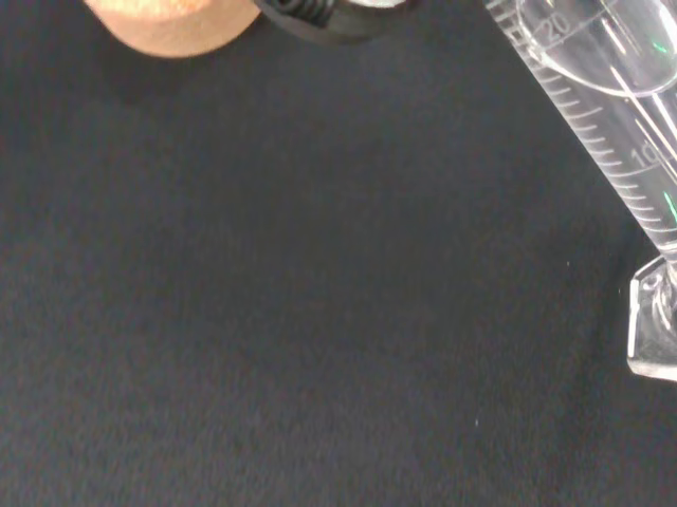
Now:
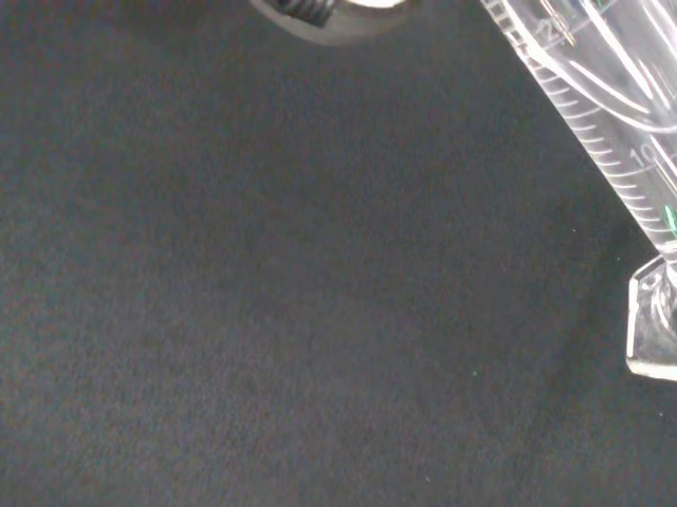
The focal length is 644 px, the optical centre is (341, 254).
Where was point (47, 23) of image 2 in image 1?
[37, 99]
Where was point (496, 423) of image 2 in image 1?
[505, 476]
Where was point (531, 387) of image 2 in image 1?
[539, 434]
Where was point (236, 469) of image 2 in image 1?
out of view
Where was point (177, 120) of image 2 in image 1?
[160, 180]
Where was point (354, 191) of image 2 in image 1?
[338, 237]
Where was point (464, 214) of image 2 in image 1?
[452, 254]
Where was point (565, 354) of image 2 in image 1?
[572, 396]
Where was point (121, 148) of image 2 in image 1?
[105, 210]
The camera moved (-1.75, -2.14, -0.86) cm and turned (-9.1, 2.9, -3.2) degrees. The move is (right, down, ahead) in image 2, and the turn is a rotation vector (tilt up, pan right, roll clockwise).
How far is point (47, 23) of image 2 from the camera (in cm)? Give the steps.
Match in image 1: (37, 99)
Lens distortion: small
With the camera's turn undone = (37, 99) rotated by (9.1, -2.9, 3.2) degrees = (-10, -40)
Parallax in y = -40 - 23 = -63 px
Pixels from centre = -40 - 254 = -294 px
Depth = (focal length * move down - pixels from centre * move ahead) / parallax = (644 * (-2.14) - (-294) * (-0.86)) / (-63) = (-1378.16 - 252.84) / (-63) = -1631 / (-63) = 25.9 cm
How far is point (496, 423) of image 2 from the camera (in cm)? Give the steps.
Match in image 1: (505, 476)
Lens distortion: small
With the camera's turn undone = (505, 476) rotated by (9.1, -2.9, 3.2) degrees = (456, 372)
Parallax in y = 372 - 423 = -51 px
Pixels from centre = 372 - 254 = 118 px
Depth = (focal length * move down - pixels from centre * move ahead) / parallax = (644 * (-2.14) - 118 * (-0.86)) / (-51) = (-1378.16 - (-101.48)) / (-51) = -1276.68 / (-51) = 25.0 cm
